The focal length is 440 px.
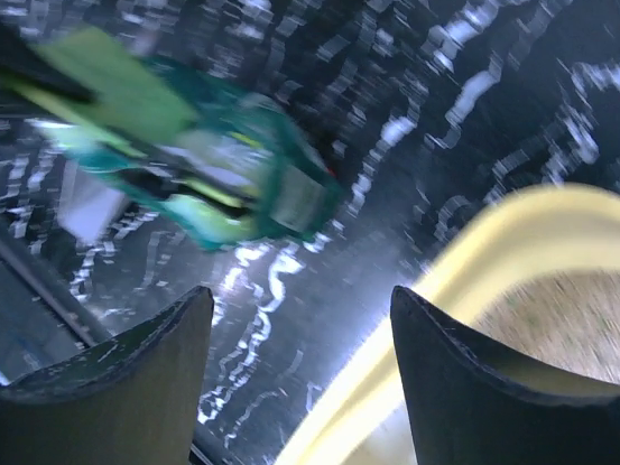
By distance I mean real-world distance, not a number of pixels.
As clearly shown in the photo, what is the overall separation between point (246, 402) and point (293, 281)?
136 millimetres

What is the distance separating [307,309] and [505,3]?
0.312 m

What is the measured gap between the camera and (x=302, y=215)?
35.9 centimetres

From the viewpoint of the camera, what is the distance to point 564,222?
0.981 feet

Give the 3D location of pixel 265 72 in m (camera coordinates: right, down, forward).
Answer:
(-0.044, -0.157, 0.432)

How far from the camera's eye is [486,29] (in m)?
0.365

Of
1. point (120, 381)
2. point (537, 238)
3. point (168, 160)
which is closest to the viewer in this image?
point (120, 381)

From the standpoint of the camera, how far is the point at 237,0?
0.442m

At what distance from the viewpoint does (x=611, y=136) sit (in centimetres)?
33.5

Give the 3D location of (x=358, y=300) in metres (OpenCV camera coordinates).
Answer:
(0.044, 0.063, 0.402)

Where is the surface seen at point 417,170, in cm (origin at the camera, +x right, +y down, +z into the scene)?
(9.3, -5.4, 38.4)

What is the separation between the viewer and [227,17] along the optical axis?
1.462 feet

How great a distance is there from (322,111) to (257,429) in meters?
0.320

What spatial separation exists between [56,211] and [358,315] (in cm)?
38.5

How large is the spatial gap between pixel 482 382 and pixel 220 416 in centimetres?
43.1

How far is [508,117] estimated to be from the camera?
0.360 metres

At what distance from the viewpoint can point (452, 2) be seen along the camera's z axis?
0.374 meters

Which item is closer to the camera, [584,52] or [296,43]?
[584,52]

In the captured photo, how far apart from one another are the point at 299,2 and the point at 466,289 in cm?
30.5

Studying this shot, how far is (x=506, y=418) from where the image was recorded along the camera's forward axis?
6.5cm

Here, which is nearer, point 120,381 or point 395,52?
point 120,381

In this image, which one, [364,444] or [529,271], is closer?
[529,271]

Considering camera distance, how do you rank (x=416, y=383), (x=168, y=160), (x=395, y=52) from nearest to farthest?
(x=416, y=383)
(x=168, y=160)
(x=395, y=52)
